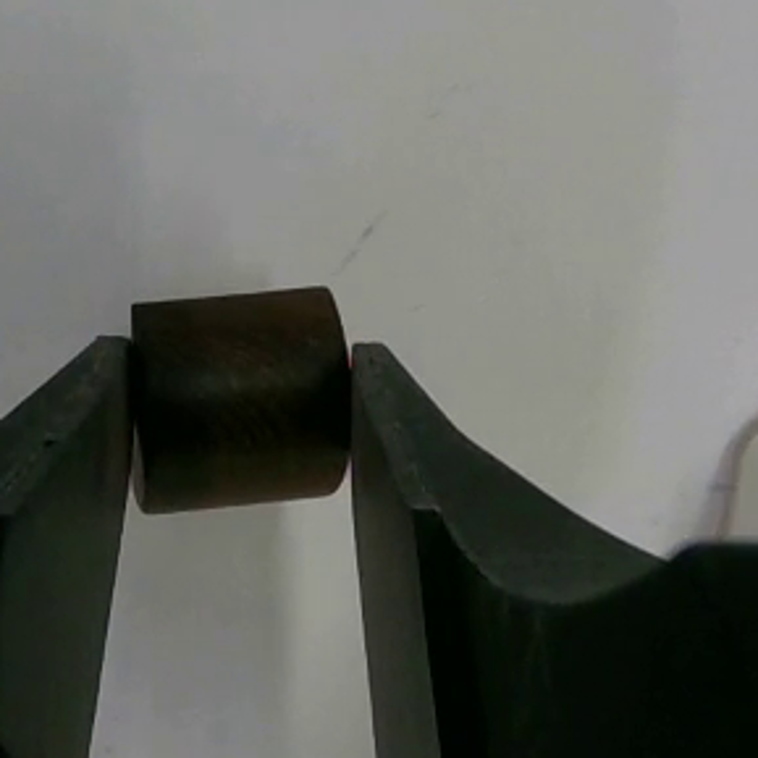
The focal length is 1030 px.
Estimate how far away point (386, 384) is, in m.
0.123
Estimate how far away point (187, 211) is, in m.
0.170
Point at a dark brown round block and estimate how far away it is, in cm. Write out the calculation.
Pixel: (242, 373)
Opposite edges: (230, 298), (248, 502)
Apparent size = √((248 − 230)² + (502 − 298)²) = 205 px
Physical size ≈ 2.9 cm
Distance from the camera = focal length × physical size / apparent size = 1030 × 2.9 / 205 = 14.6 cm
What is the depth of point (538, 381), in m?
0.200
